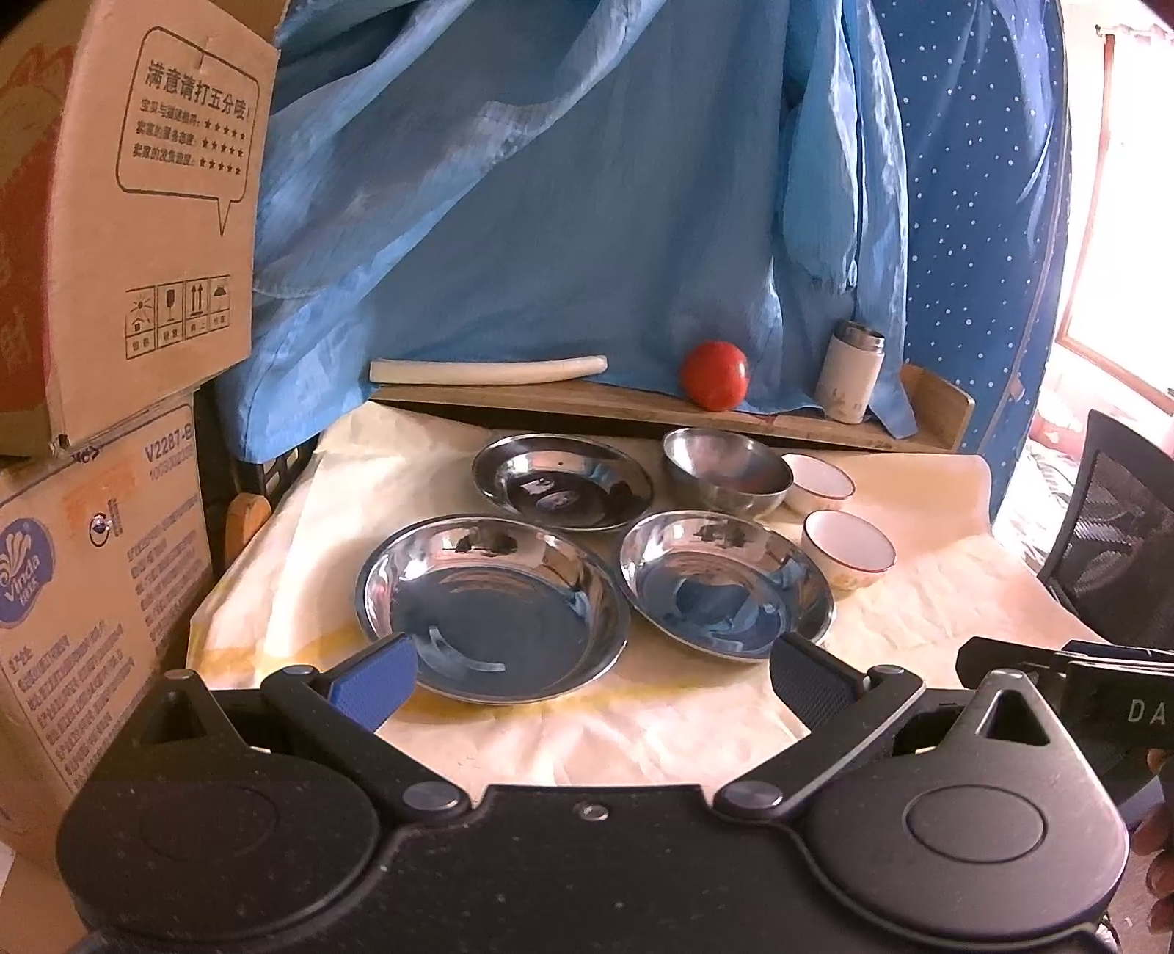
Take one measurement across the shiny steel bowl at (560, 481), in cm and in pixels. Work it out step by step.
Physical span: about 16.2 cm
Edges: (472, 467), (652, 497)
Span in pixels = sqrt((652 - 472)^2 + (497 - 467)^2) = 182 px
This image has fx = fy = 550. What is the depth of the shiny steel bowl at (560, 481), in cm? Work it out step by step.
Depth = focal length * physical span / span in pixels = 550 * 16.2 / 182 = 49.0 cm
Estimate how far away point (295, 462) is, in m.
0.459
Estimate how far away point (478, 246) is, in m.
0.470
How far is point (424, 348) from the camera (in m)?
0.499
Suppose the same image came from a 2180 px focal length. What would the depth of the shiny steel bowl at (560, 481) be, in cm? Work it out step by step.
Depth = focal length * physical span / span in pixels = 2180 * 16.2 / 182 = 194.0 cm
